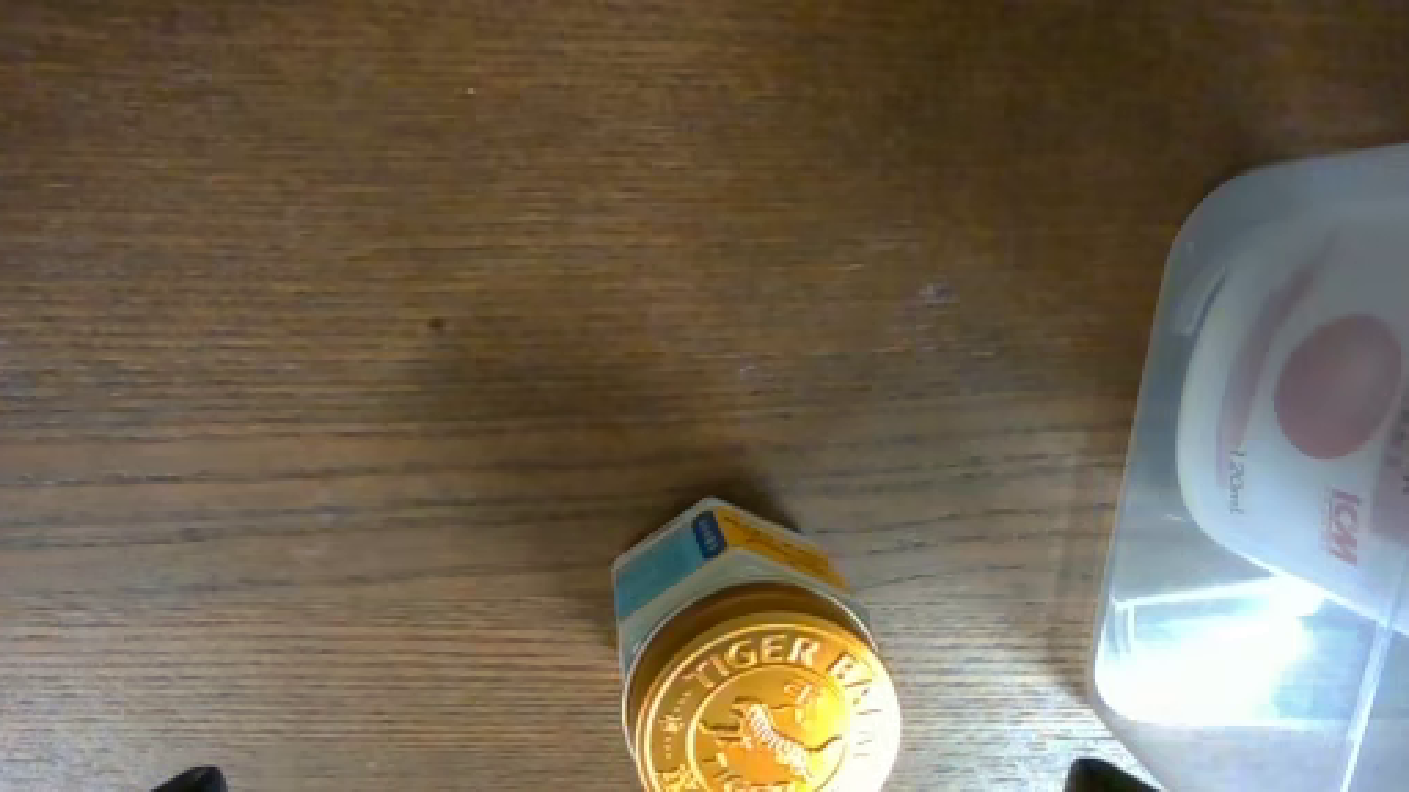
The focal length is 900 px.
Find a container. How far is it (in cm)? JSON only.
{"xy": [758, 697], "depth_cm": 12.4}
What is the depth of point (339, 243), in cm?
15.2
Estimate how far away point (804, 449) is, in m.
0.168
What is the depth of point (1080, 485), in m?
0.174
